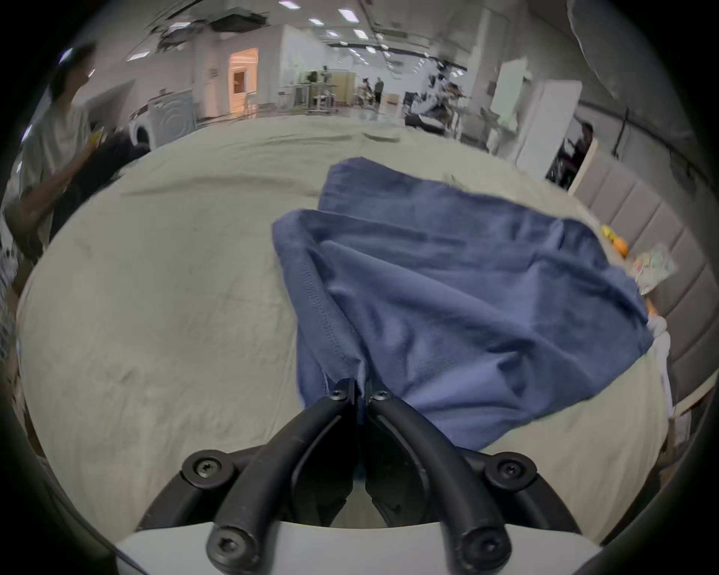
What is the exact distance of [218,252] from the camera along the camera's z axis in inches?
5.82

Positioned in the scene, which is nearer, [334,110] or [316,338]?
[316,338]

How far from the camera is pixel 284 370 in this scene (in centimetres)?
10.3

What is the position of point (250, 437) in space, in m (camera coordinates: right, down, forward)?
(-0.053, 0.072, 0.078)

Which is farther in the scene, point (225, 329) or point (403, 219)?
point (403, 219)

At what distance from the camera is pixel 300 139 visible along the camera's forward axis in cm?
37.4

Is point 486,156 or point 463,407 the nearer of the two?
point 463,407

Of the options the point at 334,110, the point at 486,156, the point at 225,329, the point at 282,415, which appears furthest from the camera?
the point at 334,110

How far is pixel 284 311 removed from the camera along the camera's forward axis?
0.12m

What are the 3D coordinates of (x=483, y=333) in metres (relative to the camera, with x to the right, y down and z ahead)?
(0.078, 0.028, 0.119)

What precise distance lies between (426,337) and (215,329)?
12.7 cm

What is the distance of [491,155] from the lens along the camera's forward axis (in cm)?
65.8

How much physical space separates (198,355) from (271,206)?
0.16 metres

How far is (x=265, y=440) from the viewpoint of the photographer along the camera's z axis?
79mm

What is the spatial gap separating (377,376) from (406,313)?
43 mm

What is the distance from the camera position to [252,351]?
0.11m

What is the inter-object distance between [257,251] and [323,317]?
0.09 m

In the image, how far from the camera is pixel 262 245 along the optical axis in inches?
6.22

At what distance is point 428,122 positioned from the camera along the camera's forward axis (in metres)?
2.82

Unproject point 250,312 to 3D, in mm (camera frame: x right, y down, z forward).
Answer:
(-68, 15, 121)

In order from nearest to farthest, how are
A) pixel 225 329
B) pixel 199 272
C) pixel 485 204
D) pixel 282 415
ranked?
pixel 282 415 < pixel 225 329 < pixel 199 272 < pixel 485 204

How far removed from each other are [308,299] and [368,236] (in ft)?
0.25

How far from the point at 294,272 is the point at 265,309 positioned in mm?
29
